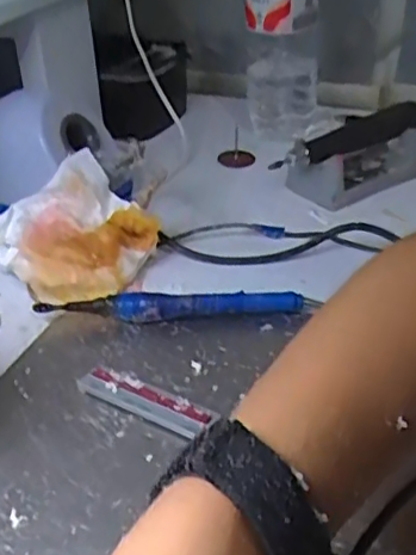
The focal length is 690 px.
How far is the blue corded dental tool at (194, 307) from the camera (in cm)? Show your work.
Edges: (34, 309), (321, 304)
Real size parallel to the image plane: about 18.7 cm
Apparent size = sqrt((321 - 34)^2 + (309 - 304)^2) = 287 px
Distance = focal length * real size / apparent size = 690 * 18.7 / 287 = 45.0 cm
